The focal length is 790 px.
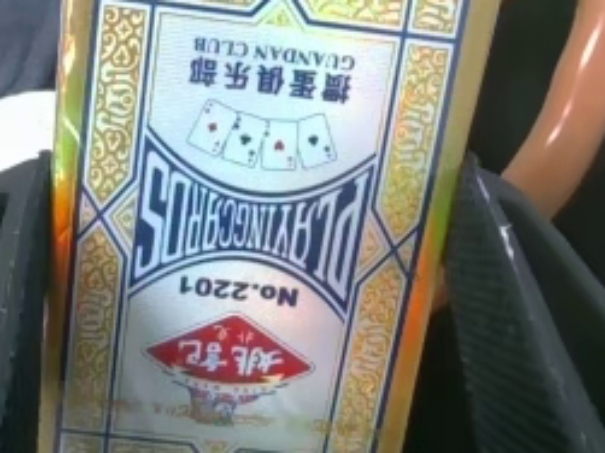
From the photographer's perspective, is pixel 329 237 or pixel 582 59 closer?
pixel 329 237

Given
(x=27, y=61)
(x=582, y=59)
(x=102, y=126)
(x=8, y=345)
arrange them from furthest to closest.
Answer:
(x=27, y=61), (x=582, y=59), (x=102, y=126), (x=8, y=345)

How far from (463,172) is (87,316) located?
6.5 centimetres

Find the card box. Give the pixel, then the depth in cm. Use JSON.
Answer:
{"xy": [251, 206], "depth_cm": 12.3}

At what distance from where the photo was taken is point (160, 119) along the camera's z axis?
11.8cm

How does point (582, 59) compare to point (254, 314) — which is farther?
point (582, 59)

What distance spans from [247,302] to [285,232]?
0.044ft

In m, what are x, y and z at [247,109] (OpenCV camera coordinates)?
(-0.009, -0.018, 0.119)

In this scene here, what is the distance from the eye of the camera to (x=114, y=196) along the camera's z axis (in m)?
0.120

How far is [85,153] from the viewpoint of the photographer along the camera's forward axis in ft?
0.386

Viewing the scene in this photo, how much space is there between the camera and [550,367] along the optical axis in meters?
0.100

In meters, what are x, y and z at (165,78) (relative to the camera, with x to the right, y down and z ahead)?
(-0.021, -0.022, 0.116)

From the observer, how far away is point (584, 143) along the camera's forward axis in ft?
0.525

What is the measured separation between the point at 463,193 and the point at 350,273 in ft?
0.071

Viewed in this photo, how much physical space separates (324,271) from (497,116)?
0.646 ft

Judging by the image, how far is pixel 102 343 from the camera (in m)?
0.127

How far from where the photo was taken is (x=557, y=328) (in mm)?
113

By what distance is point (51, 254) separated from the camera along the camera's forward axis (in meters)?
0.119
